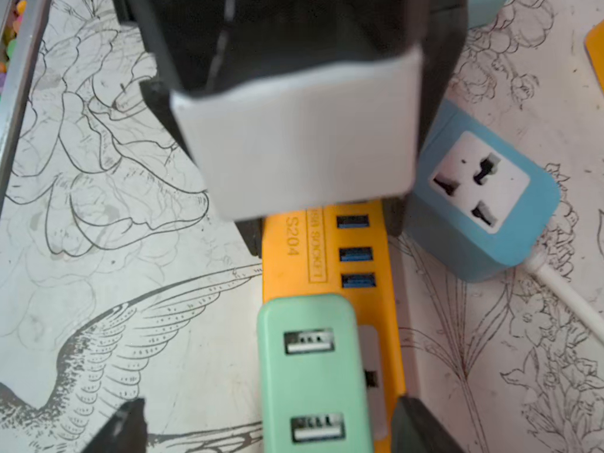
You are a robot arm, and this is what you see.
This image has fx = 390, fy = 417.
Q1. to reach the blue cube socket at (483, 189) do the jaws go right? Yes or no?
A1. Yes

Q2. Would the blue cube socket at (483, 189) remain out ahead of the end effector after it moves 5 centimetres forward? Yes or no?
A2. Yes

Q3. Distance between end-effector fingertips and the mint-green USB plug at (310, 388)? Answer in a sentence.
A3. The straight-line distance between the gripper tips and the mint-green USB plug at (310, 388) is 0.012 metres.

